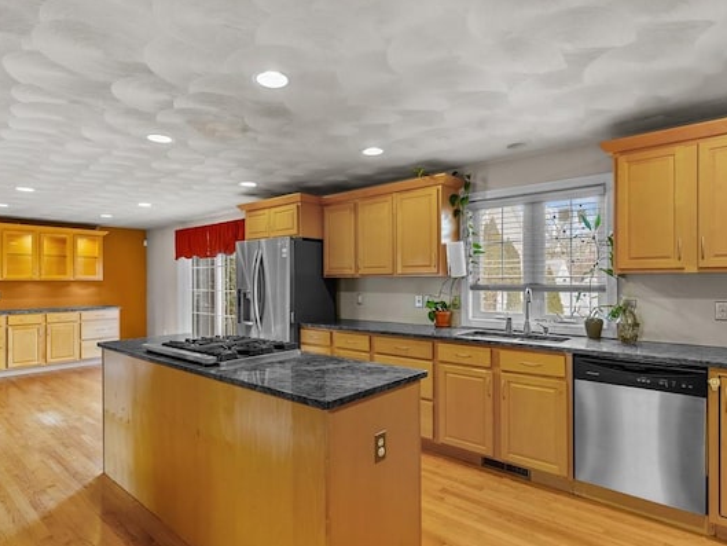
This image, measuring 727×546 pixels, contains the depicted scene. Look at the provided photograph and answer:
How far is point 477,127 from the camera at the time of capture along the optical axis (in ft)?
10.0

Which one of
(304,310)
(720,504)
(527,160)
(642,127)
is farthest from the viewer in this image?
(304,310)

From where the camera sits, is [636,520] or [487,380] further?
[487,380]

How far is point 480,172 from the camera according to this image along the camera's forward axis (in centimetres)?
398

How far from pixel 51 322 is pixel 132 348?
4.83 meters

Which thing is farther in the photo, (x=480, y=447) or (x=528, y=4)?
(x=480, y=447)

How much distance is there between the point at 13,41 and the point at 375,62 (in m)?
1.57

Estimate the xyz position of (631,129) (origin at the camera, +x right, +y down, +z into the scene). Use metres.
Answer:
(1.80, -0.96, 3.13)

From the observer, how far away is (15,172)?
3.87 m

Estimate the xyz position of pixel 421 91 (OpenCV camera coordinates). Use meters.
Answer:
(0.31, -0.99, 2.47)

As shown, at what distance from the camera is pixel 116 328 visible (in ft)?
23.2

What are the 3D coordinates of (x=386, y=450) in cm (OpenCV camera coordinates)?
(10, 75, 189)

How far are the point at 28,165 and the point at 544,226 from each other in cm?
437

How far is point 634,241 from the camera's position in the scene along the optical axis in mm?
2938

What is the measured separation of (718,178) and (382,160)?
221cm

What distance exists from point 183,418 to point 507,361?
6.94 feet

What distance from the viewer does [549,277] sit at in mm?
3654

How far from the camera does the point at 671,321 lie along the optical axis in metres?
3.10

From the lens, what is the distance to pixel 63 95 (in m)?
2.35

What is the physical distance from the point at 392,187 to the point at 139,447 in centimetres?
283

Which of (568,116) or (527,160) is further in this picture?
(527,160)

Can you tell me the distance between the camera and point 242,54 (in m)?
2.01

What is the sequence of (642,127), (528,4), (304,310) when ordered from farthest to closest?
(304,310)
(642,127)
(528,4)
